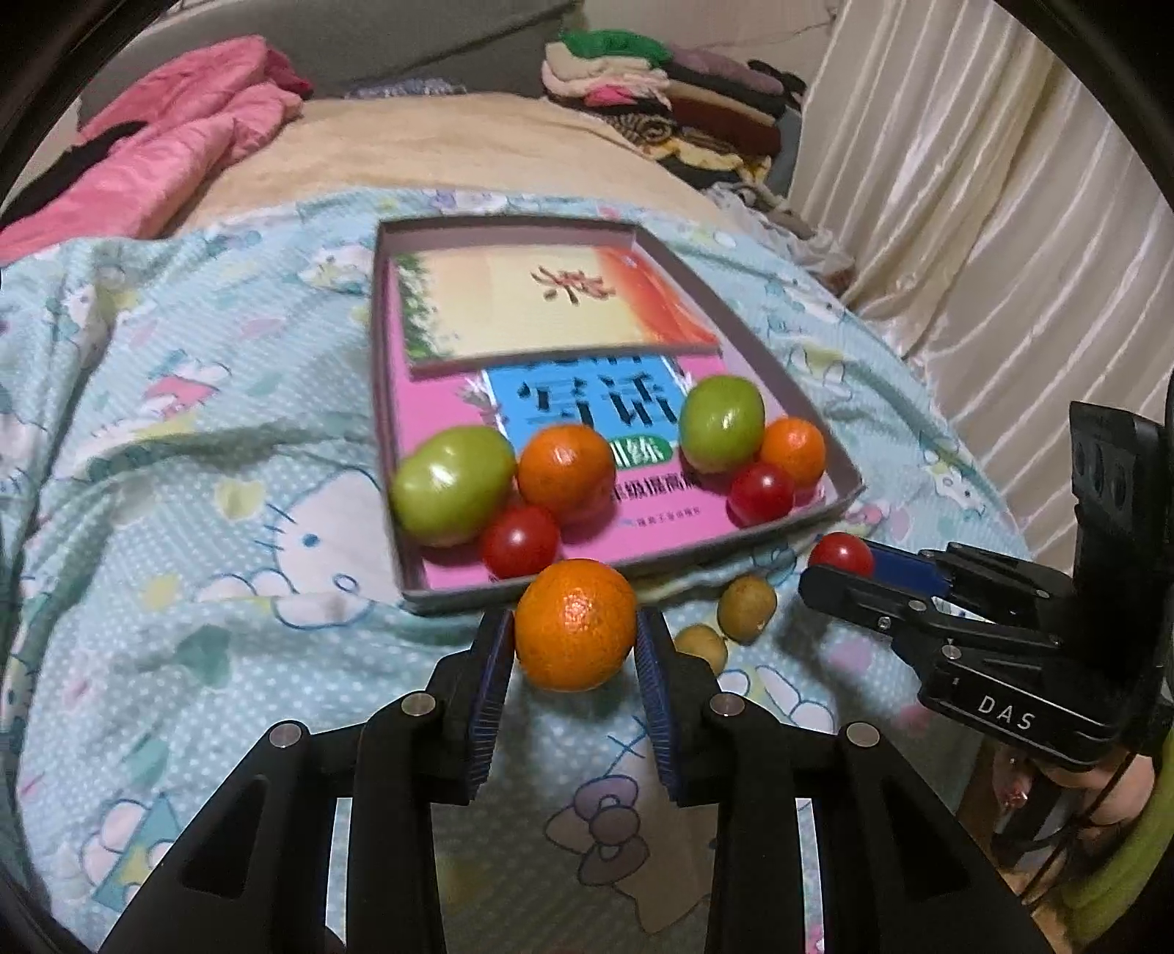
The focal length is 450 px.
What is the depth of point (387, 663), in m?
0.13
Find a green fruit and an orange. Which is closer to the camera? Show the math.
Green fruit: at (454, 485), depth: about 14.9 cm
Orange: at (577, 614), depth: about 11.2 cm
Compare the depths: 11.2 < 14.9
Closer to the camera: orange
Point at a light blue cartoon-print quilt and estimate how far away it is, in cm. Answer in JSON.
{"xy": [197, 584], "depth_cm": 13.1}
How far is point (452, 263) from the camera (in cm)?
27.9
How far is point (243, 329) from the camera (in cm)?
20.4
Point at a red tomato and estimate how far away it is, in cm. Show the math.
Location: (519, 544)
Endpoints: (480, 547), (559, 535)
Span in pixels = sqrt((559 - 480)^2 + (547 - 535)^2) = 80 px
Physical span: about 2.8 cm
Depth = focal length * physical span / span in pixels = 450 * 2.8 / 80 = 15.8 cm
